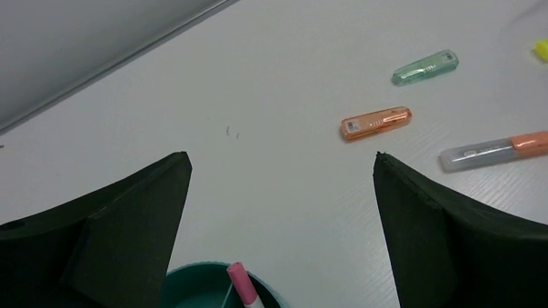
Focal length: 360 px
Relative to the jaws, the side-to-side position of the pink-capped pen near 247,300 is 0.027 meters to the left.
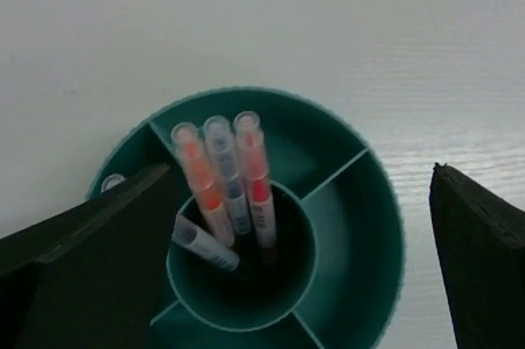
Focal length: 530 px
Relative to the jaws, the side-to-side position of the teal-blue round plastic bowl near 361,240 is 0.027 meters to the right.
